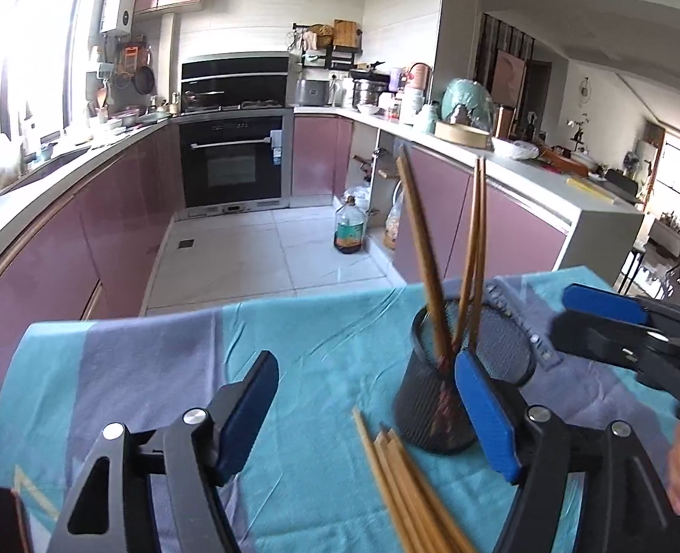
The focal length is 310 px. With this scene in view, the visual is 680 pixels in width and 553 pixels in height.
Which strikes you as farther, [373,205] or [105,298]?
[373,205]

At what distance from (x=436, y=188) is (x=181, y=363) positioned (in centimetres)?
106.9

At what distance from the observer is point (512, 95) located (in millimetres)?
2771

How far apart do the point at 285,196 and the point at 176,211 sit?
0.843 m

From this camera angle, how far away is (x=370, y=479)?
7.36 inches

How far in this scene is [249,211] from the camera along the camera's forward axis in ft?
7.362

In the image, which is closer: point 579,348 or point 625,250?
point 579,348

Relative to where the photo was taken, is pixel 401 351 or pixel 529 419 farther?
pixel 401 351

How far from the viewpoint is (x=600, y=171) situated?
1.598 meters

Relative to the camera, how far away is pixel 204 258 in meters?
1.708

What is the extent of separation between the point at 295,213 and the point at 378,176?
826 millimetres

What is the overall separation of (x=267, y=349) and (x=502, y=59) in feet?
12.638

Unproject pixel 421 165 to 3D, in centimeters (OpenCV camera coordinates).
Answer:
(33.0, -45.4, 117.2)

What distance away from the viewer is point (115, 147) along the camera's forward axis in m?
0.885

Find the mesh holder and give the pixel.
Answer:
(420,401)

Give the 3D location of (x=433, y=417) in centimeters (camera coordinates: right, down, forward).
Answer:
(6.1, 9.4, 18.3)

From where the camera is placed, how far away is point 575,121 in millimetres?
3163

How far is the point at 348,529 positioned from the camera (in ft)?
0.503
